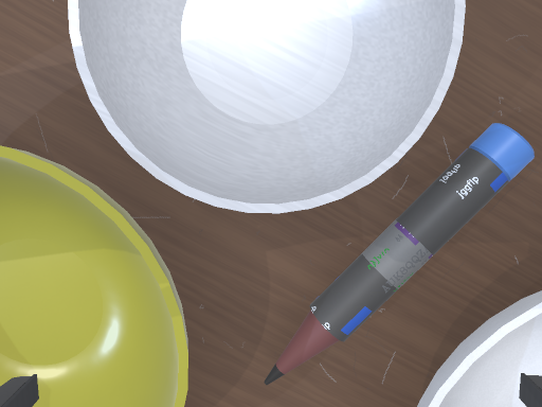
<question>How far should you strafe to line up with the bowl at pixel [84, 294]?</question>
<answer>Left 7.5 cm.</answer>
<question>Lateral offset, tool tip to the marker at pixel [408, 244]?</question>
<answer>Right 4.6 cm.</answer>
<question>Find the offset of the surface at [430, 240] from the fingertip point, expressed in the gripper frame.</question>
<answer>Right 5.4 cm, up 1.8 cm and forward 6.6 cm.</answer>
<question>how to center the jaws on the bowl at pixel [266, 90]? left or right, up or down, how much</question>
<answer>Left 0.4 cm and up 7.0 cm.</answer>
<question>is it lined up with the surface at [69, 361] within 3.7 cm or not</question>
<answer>No.</answer>
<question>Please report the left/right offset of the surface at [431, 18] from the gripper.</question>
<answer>Right 4.8 cm.</answer>
